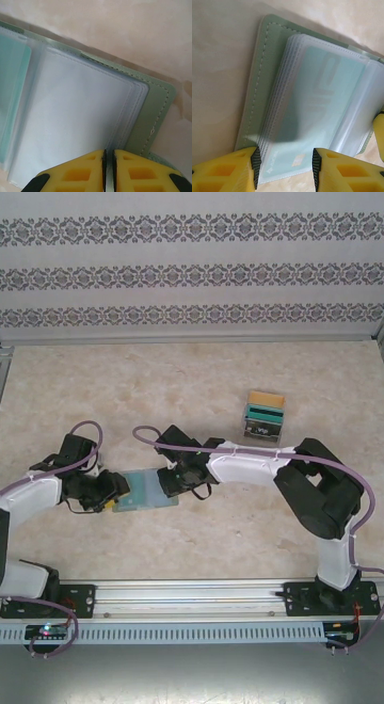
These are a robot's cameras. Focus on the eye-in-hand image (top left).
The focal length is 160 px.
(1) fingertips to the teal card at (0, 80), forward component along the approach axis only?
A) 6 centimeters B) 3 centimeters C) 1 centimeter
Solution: B)
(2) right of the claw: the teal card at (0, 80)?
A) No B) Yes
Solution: A)
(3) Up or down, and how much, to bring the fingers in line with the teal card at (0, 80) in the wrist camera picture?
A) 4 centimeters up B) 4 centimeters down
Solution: A)
